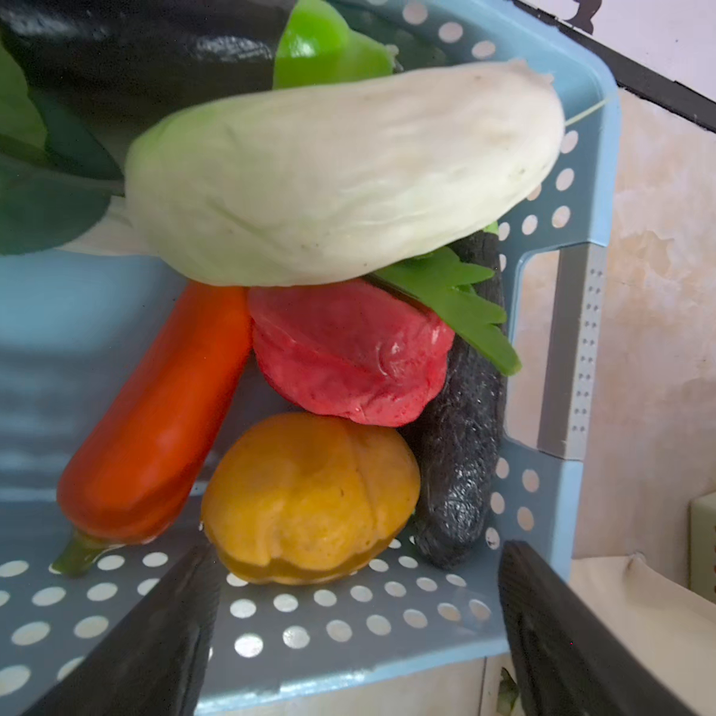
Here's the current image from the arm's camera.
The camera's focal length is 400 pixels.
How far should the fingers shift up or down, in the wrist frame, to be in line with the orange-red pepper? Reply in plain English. Roughly 0.8 cm up.
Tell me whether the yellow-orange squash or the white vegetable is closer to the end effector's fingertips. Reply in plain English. The yellow-orange squash is nearer.
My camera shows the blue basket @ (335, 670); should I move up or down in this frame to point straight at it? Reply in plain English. Should be down.
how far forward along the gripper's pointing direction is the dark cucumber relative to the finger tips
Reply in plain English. About 7.0 cm along the axis.
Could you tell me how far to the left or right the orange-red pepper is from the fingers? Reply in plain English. 6.5 cm to the left to line up with the orange-red pepper.
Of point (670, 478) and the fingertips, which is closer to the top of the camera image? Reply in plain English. Point (670, 478) is nearer the top of the camera image than the fingertips.
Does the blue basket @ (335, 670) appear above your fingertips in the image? No.
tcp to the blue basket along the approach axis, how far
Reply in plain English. Roughly 0.6 cm ahead of the tips.
